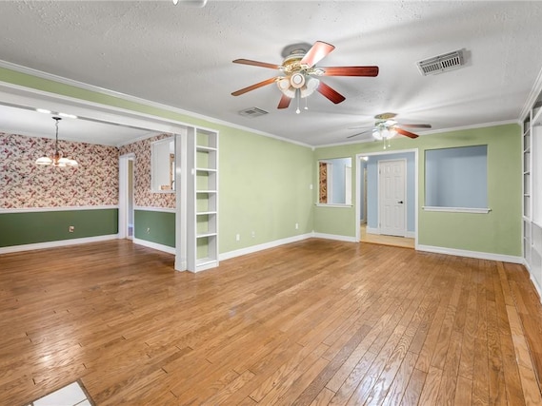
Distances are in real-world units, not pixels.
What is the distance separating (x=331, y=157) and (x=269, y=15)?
522 cm

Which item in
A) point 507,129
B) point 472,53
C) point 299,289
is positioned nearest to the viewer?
point 472,53

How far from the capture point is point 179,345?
83.5 inches

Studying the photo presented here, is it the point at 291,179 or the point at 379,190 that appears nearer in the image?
the point at 291,179

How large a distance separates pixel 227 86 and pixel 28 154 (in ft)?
18.2

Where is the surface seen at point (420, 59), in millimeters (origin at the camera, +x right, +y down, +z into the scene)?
(1441, -1386, 2472)

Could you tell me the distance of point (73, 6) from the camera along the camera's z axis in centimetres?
180

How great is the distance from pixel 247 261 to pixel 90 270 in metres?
2.56

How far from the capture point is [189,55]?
8.02 feet

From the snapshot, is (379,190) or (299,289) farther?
(379,190)

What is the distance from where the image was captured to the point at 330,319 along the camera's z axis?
2536 mm

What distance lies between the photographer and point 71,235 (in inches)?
248

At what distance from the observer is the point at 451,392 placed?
161 cm

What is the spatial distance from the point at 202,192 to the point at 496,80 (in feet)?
13.6

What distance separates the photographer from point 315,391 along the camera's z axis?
162 centimetres

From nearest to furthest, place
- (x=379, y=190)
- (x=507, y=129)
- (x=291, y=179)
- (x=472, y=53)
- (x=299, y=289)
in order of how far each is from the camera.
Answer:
(x=472, y=53), (x=299, y=289), (x=507, y=129), (x=291, y=179), (x=379, y=190)

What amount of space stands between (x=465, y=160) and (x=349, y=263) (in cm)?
398

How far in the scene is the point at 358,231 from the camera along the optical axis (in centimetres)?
642

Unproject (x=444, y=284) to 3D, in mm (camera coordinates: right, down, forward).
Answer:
(2341, 1105, 3463)

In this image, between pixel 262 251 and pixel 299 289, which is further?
pixel 262 251

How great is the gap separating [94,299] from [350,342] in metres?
2.91

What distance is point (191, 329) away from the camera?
237 centimetres

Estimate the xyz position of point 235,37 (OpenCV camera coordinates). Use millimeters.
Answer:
(-293, -1381, 2146)
